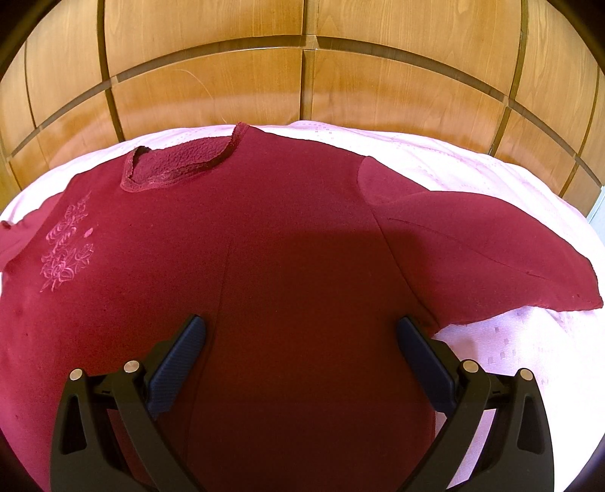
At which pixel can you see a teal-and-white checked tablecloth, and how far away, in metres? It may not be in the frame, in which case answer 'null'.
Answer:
null
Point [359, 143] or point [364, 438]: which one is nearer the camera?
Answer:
point [364, 438]
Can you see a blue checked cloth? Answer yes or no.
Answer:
no
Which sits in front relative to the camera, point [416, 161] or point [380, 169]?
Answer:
point [380, 169]
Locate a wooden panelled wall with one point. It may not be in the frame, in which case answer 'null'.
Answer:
[302, 76]
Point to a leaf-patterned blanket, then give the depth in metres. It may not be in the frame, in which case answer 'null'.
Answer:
null
